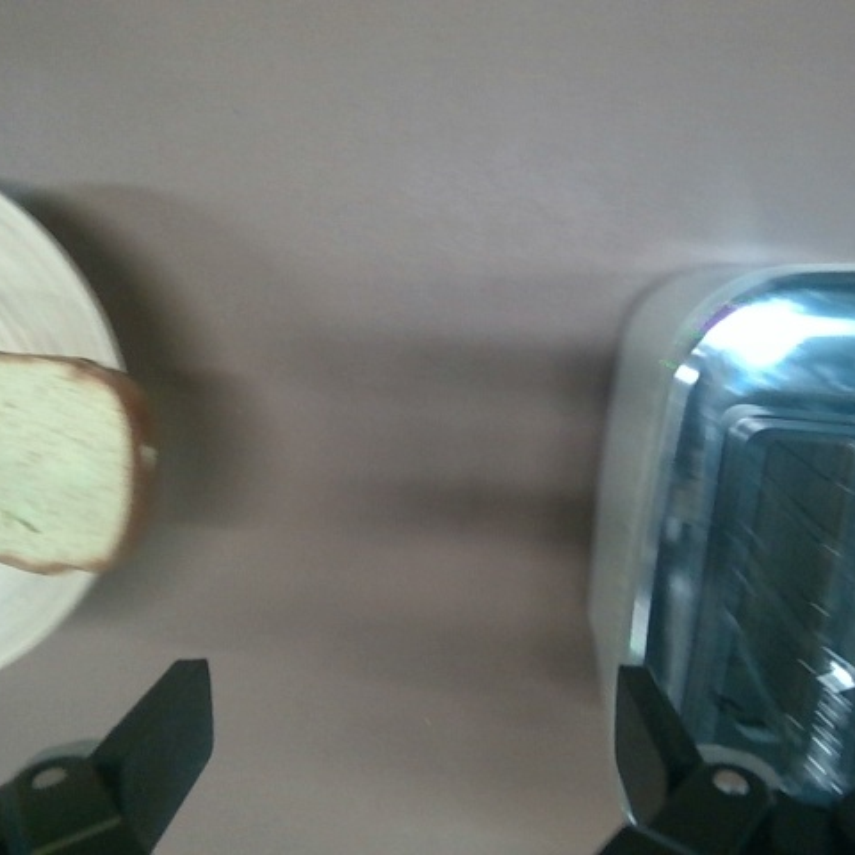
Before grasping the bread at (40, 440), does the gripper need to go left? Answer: yes
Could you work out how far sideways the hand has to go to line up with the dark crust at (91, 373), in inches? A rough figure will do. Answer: 8in left, approximately.
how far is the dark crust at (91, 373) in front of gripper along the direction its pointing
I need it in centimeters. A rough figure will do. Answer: The dark crust at (91, 373): 22cm.
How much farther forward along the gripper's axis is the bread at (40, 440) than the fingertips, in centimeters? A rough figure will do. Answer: Close to 23cm.
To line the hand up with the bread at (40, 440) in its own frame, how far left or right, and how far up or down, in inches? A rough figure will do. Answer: You'd move 9in left and 1in up.
